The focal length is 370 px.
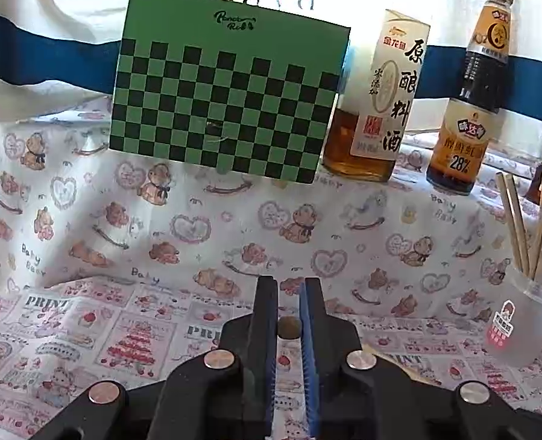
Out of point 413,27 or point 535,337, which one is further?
point 535,337

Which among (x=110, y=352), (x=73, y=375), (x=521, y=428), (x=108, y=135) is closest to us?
(x=521, y=428)

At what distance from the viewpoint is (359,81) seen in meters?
0.304

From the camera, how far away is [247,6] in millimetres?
234

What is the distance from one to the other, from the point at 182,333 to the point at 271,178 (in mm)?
156

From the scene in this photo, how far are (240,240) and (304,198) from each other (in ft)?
0.221

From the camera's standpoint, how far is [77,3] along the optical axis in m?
0.274

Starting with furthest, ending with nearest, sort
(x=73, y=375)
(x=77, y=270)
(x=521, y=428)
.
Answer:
1. (x=77, y=270)
2. (x=73, y=375)
3. (x=521, y=428)

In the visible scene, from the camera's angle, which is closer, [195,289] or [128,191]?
[128,191]

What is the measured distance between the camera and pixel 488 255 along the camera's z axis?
1.214ft

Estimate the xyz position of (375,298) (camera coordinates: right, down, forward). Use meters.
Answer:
(0.110, 0.085, 0.376)

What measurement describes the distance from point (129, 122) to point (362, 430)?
27.0 cm

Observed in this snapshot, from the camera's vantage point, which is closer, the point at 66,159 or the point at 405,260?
the point at 66,159

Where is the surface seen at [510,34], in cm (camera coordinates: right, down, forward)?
(26.9, -20.4, 31.2)

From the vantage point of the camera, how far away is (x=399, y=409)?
0.063 m

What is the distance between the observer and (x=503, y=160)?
1.519 ft

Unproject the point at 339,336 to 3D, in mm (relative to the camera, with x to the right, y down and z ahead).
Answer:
(17, 30, 91)

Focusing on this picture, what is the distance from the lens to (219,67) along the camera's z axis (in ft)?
0.833

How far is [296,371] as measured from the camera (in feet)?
0.969

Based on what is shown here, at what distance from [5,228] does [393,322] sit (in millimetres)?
437

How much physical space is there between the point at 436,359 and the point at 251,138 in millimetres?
281

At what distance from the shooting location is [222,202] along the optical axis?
31.7cm

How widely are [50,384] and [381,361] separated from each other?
0.245m
